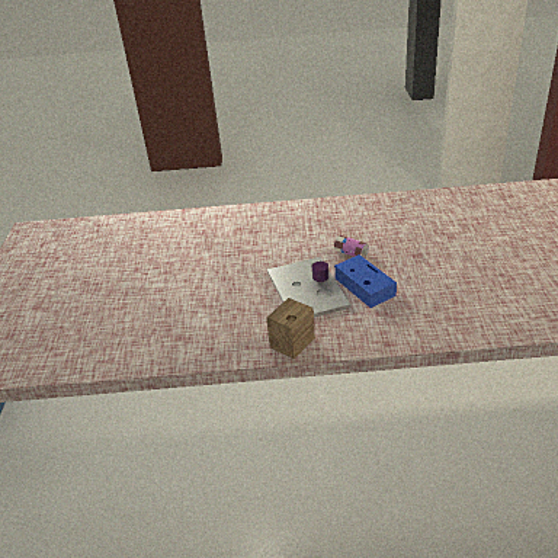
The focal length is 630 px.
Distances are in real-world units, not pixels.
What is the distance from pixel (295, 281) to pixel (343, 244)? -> approximately 13 centimetres
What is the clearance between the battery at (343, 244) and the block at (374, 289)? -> approximately 2 centimetres
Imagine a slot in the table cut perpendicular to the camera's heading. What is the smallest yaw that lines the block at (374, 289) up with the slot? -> approximately 59°
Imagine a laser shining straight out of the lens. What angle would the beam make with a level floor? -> approximately 37°
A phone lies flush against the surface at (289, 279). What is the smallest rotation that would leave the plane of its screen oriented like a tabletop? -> approximately 2°
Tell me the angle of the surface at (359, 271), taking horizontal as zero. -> approximately 1°
